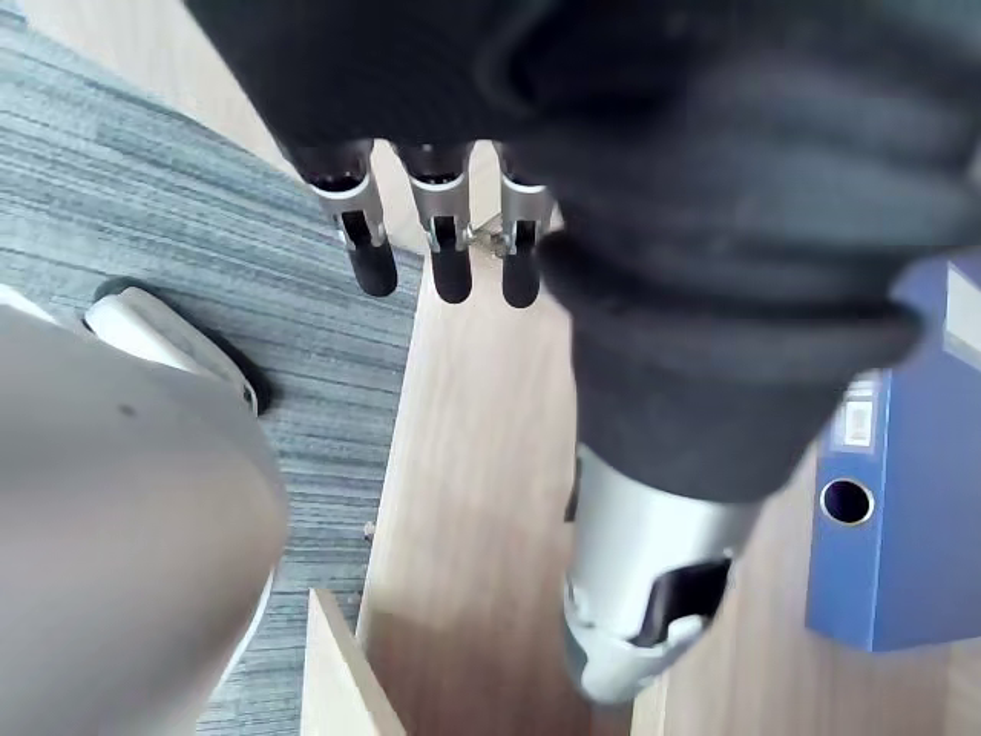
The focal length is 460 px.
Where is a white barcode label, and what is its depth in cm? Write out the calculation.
Location: (860, 413)
Edges: (858, 400), (858, 446)
Size in pixels = 446 - 400 = 46 px
True size ≈ 2.6 cm
Depth = focal length × true size / size in pixels = 460 × 2.6 / 46 = 26.0 cm
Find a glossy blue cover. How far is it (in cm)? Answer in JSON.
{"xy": [894, 583], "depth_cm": 25.0}
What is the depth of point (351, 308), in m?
0.591
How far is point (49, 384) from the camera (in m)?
0.105
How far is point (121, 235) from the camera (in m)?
0.477
